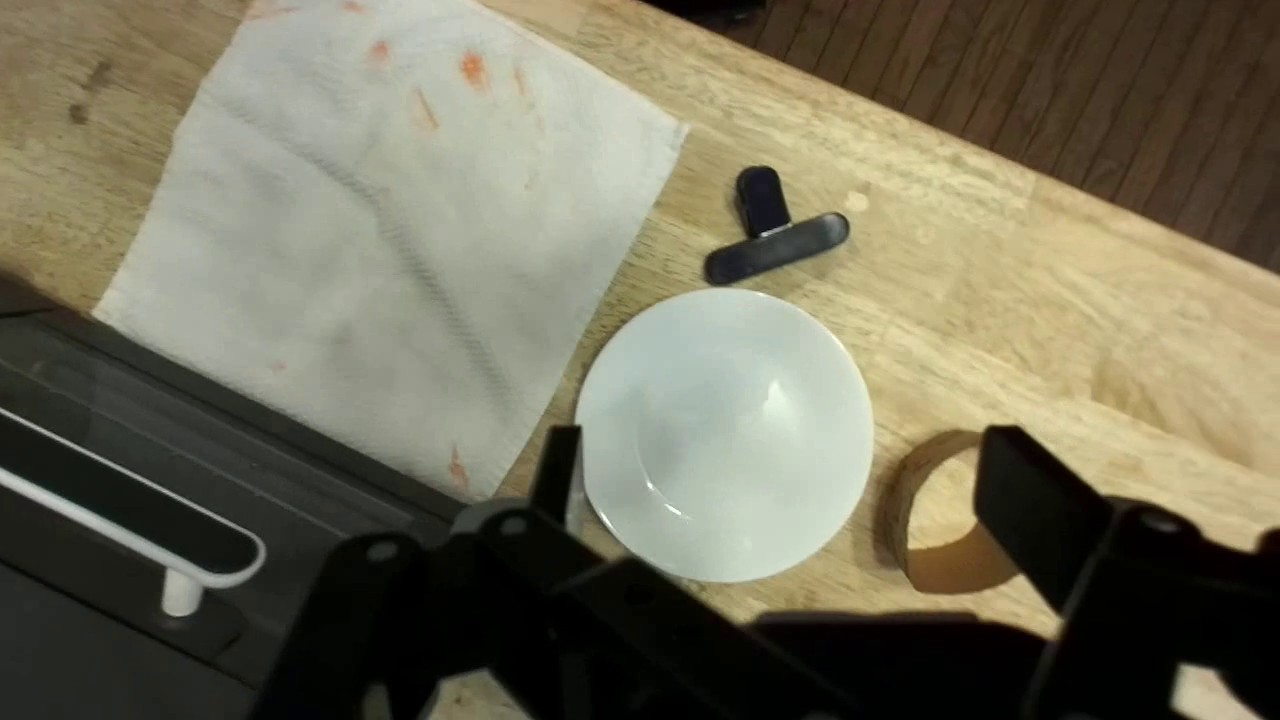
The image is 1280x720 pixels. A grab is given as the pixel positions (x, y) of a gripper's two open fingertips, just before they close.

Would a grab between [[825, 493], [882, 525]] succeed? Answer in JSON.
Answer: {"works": false, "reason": "finger_hits_object"}

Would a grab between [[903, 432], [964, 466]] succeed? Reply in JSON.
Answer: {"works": true}

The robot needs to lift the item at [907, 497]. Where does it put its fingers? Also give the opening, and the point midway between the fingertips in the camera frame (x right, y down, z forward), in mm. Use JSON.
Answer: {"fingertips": [[882, 472], [925, 495]], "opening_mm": 28, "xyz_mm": [148, 68, 421]}

